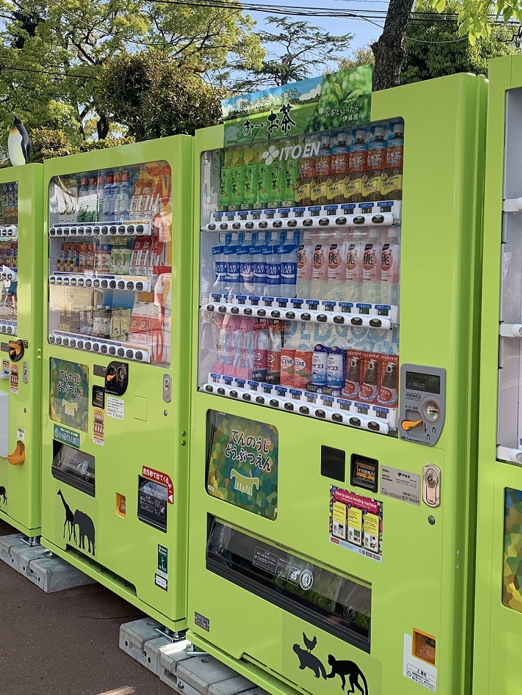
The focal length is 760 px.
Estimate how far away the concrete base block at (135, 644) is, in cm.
354.9
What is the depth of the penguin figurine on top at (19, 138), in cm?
544.1
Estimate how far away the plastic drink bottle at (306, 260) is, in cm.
307.0
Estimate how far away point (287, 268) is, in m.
3.143
